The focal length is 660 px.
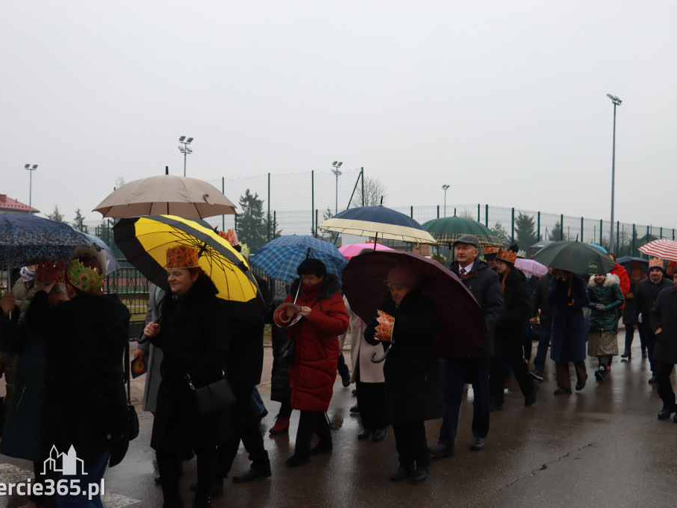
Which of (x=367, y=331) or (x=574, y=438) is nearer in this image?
(x=367, y=331)

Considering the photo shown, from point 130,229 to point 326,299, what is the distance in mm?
1758

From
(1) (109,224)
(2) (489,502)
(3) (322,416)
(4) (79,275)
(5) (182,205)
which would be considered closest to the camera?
(4) (79,275)

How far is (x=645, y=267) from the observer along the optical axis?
703 inches

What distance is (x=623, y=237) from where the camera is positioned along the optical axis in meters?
26.3

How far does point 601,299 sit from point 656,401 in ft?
7.11

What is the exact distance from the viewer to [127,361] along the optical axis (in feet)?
14.1

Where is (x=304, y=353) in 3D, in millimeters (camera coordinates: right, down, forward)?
(-285, 844, 5636)

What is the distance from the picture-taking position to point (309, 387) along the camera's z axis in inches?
220

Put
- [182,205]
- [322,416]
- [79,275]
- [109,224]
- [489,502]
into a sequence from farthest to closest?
[109,224] > [182,205] > [322,416] > [489,502] > [79,275]

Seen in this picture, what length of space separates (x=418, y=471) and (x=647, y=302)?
7.47 meters

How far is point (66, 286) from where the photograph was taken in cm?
415

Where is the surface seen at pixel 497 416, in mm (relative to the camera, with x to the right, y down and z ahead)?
(1842, 1891, 7767)

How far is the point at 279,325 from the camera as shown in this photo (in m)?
5.36

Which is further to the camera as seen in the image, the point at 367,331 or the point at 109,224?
the point at 109,224

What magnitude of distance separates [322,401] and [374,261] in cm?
126

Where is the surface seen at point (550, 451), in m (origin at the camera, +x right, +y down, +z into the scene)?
(1.99, 1.85, 6.29)

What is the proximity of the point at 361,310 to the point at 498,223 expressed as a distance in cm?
1491

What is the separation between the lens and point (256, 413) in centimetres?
557

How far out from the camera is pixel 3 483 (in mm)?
5121

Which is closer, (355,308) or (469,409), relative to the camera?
(355,308)

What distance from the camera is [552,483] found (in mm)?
5338

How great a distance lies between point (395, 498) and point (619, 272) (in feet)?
29.7
